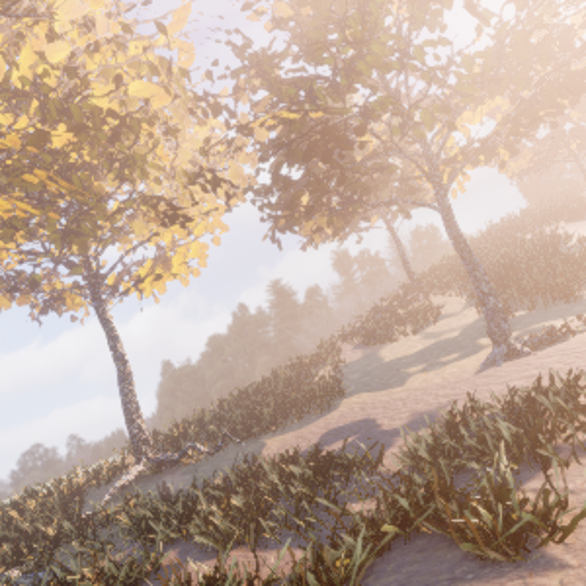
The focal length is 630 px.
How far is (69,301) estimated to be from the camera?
31199 mm

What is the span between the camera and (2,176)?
21596 millimetres

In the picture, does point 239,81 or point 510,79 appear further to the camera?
point 239,81

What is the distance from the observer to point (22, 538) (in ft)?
67.5

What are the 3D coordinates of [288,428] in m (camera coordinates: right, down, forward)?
(-0.26, 5.63, 25.06)

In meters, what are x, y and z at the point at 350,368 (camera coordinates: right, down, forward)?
(2.88, 4.04, 32.29)

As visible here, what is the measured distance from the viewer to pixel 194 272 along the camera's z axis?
32368mm

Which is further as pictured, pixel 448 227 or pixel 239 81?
pixel 239 81

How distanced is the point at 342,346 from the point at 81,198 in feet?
65.7

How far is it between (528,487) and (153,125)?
750 inches

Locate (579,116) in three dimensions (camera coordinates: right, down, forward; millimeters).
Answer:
(17857, -10844, 41693)

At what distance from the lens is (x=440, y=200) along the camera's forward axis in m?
25.7

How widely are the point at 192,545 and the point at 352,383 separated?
594 inches

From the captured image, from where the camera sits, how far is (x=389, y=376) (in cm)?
2790

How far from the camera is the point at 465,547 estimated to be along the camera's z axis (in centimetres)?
894

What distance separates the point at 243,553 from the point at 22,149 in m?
16.3

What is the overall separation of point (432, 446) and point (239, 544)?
4896 millimetres

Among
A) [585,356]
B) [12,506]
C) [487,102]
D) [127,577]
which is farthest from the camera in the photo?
[487,102]

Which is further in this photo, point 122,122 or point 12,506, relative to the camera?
point 12,506

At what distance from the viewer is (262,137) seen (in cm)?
2630

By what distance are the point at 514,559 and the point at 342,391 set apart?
17.9m

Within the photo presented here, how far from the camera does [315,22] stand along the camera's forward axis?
24.9 m

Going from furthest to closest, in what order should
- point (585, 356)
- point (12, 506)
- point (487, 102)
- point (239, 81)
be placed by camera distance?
point (487, 102) → point (239, 81) → point (12, 506) → point (585, 356)
